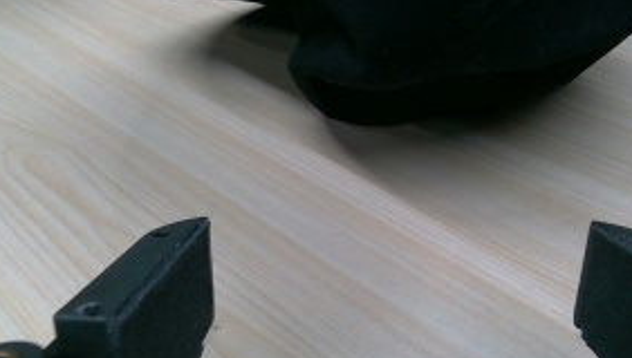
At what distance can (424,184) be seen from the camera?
19.2 cm

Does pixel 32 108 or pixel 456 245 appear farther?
pixel 32 108

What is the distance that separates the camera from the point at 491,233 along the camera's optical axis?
17.2 cm

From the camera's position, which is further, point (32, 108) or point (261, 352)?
point (32, 108)

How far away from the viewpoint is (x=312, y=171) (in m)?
0.200

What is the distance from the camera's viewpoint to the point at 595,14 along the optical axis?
154 mm

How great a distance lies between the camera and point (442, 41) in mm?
144

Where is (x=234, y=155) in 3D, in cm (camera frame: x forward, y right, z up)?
(20.8, -3.4, 1.0)

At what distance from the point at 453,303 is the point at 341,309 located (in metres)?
0.036

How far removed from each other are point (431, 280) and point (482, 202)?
44mm

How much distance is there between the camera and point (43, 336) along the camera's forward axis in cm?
14.8

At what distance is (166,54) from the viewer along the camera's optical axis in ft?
0.895

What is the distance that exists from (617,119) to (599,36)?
0.255ft

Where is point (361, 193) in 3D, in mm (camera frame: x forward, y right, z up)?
(190, 18, -6)

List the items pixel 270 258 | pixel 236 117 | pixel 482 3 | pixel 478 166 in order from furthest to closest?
1. pixel 236 117
2. pixel 478 166
3. pixel 270 258
4. pixel 482 3

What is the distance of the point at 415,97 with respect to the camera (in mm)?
211

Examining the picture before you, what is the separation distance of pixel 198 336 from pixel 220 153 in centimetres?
12.7

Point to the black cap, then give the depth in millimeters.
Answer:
[411,7], 137 millimeters
